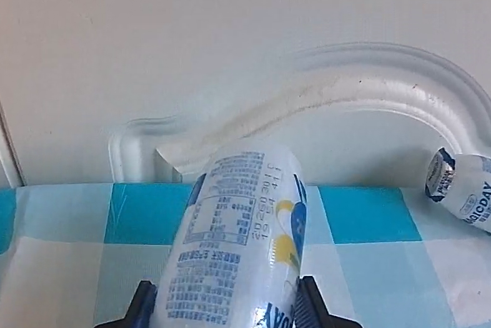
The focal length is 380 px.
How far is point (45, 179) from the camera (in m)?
0.206
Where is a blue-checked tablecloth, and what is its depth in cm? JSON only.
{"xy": [451, 297], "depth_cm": 16.9}
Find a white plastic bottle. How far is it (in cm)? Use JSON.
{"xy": [226, 258], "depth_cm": 10.4}
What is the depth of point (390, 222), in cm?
20.2
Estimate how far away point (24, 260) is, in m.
0.161
